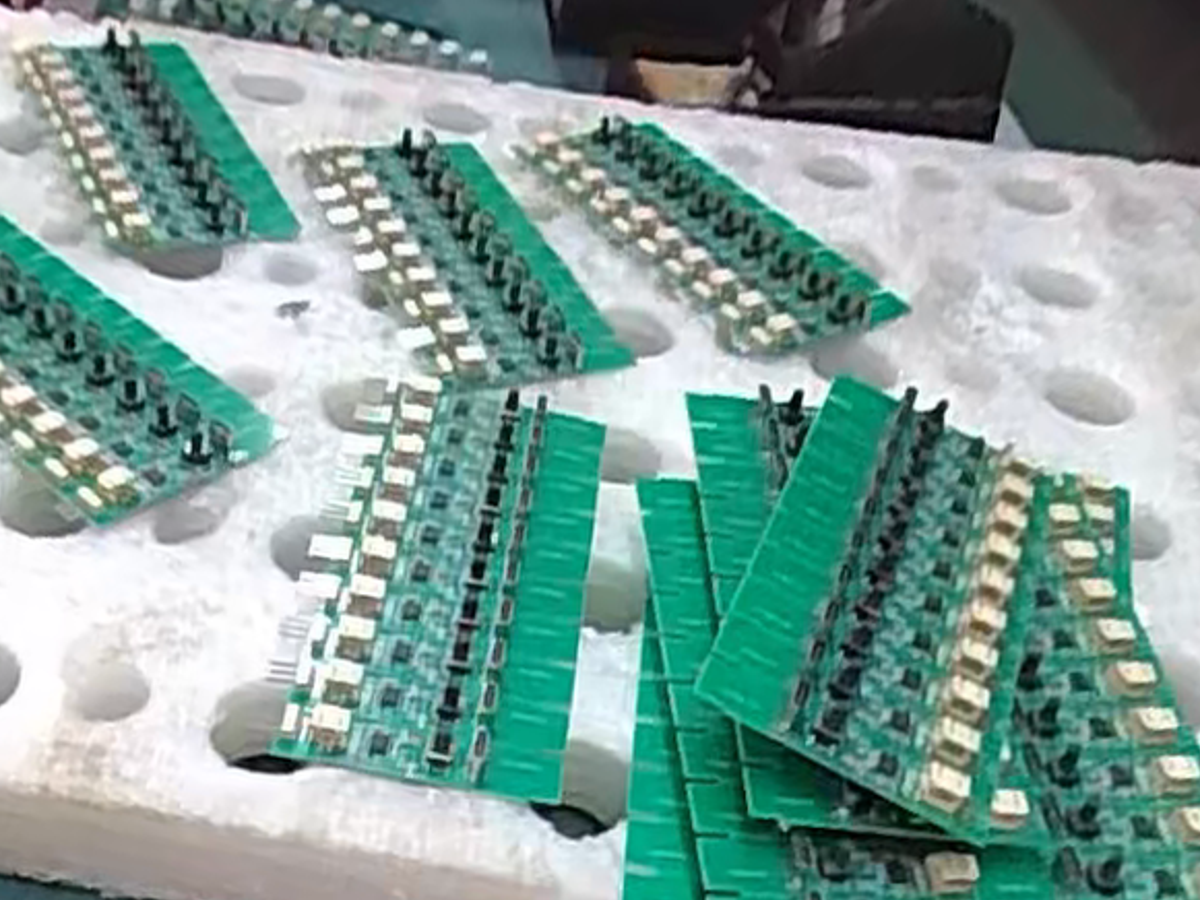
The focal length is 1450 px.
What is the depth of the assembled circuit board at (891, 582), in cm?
33.1
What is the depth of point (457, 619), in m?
0.35
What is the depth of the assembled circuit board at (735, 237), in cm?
48.8
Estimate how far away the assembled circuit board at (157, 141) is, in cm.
49.3
